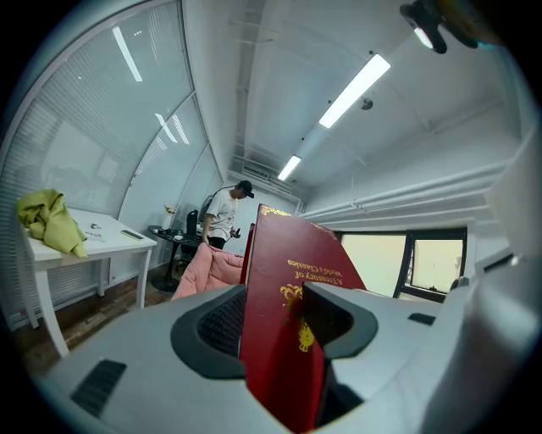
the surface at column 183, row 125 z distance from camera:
121.4 cm.
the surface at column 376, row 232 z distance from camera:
207.9 cm.
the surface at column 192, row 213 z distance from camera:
210.5 cm.
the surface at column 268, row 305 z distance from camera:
10.1 cm.
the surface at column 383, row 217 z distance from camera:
172.1 cm.
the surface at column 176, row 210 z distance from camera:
187.0 cm.
